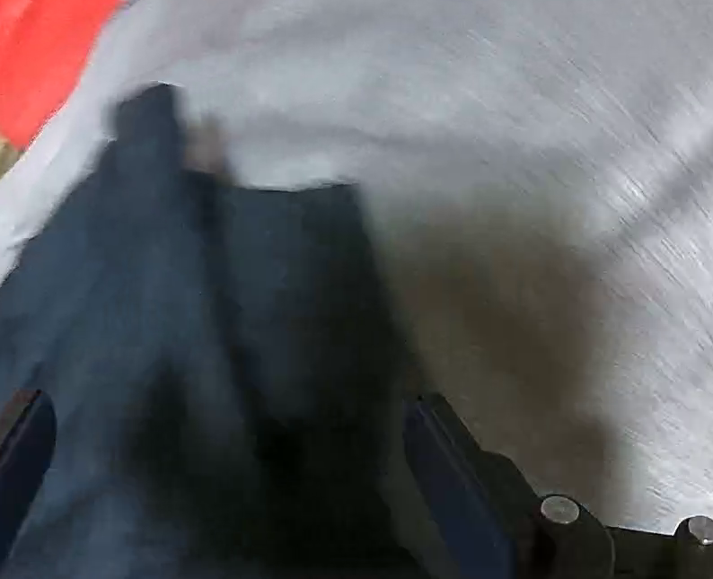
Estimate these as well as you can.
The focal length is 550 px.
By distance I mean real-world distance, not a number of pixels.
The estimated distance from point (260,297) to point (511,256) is 0.082m.
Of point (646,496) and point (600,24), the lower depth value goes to point (646,496).
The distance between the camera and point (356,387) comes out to 0.167m.
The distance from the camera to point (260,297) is 0.177m.
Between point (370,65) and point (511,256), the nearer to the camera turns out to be point (511,256).
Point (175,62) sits 0.359m from the camera.
